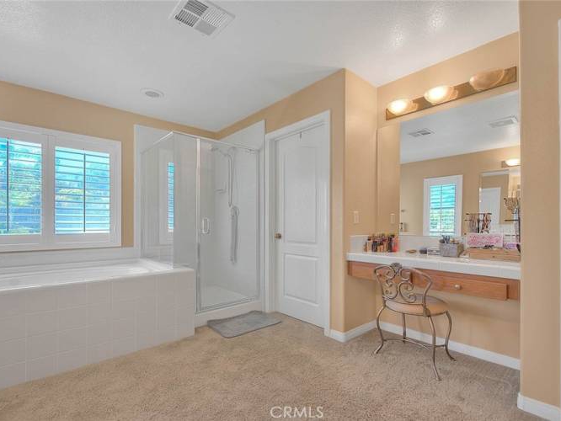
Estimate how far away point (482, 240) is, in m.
2.264
